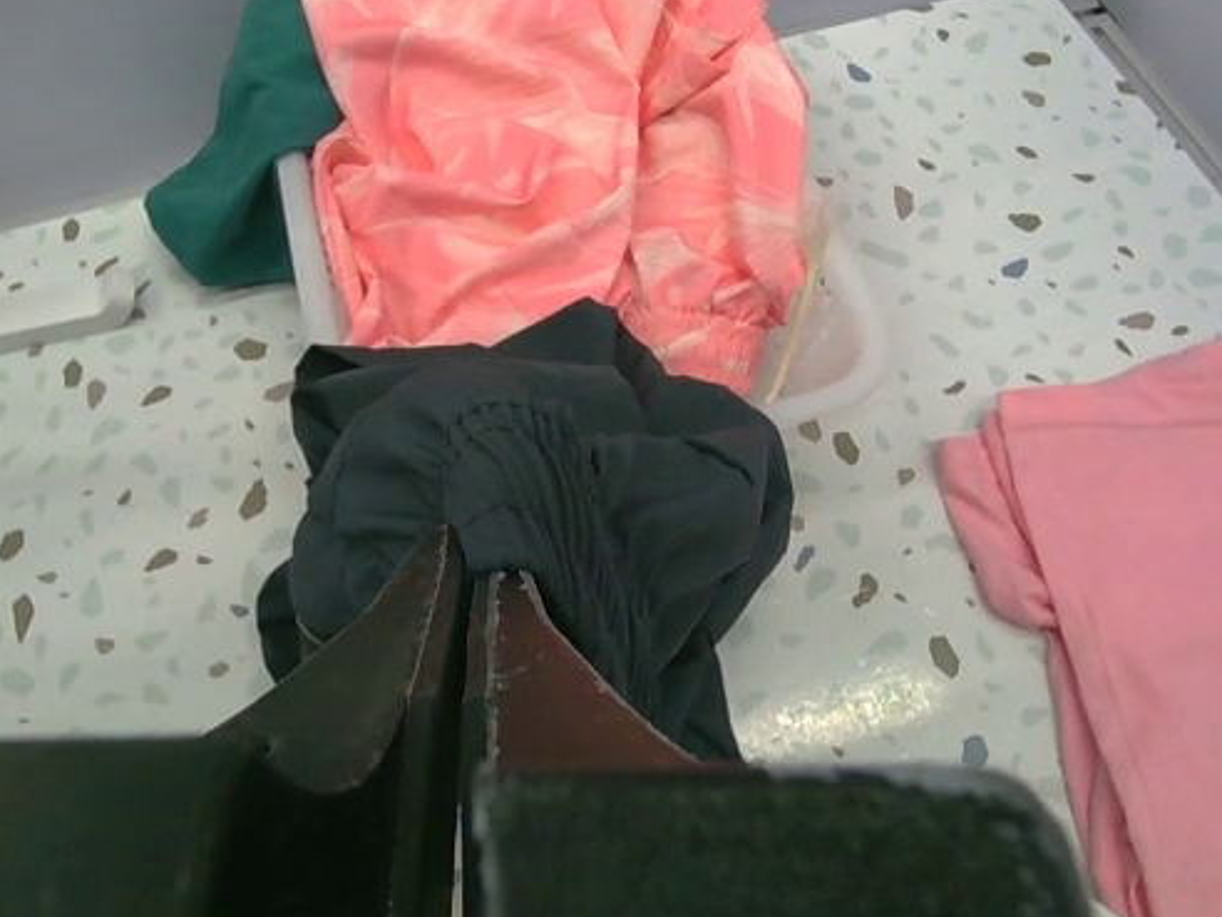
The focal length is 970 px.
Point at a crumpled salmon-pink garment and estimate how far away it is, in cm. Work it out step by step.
Pixel: (540, 115)
Edges: (343, 113), (803, 113)
Size in the image = 803 - 343 = 460 px
Actual size: about 25.1 cm
Distance from the camera = focal length * actual size / size in the image = 970 * 25.1 / 460 = 52.9 cm
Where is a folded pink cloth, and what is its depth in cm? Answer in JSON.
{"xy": [1146, 610], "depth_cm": 46.0}
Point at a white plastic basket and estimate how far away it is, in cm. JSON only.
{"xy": [838, 356], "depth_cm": 46.1}
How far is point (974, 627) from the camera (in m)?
0.480
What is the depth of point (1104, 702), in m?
0.438
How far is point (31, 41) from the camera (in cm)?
58.7
